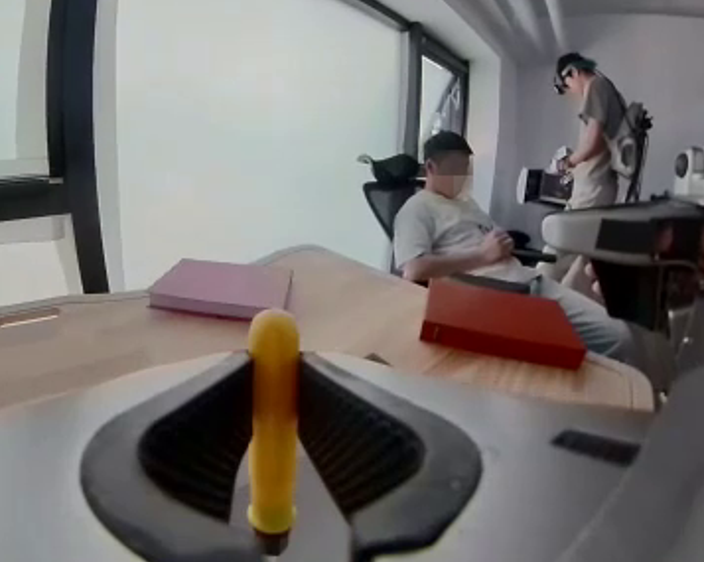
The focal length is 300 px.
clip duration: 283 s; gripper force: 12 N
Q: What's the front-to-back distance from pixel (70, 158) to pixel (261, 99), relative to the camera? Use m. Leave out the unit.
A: 0.455
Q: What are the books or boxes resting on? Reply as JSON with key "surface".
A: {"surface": "wooden table"}
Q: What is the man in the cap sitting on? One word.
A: Chair
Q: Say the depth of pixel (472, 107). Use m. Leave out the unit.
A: 2.224
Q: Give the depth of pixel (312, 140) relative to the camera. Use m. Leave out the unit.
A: 1.200
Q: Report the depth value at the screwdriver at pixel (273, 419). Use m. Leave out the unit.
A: 0.110
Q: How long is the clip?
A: 283 s
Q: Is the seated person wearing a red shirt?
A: No, it's a light-coloured shirt.
